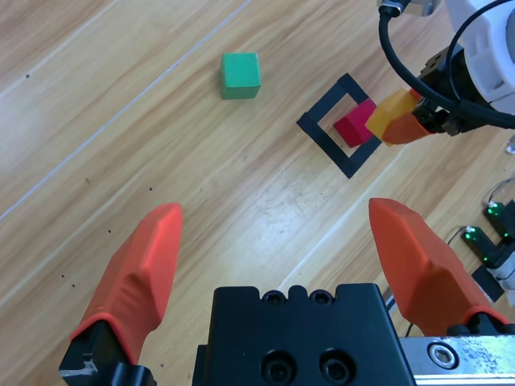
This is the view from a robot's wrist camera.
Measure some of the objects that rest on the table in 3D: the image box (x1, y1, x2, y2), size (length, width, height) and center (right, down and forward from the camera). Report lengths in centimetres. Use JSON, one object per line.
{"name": "green cube", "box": [221, 52, 261, 100], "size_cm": [4.5, 4.3, 4.1], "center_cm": [-2.3, -13.6, 37.9]}

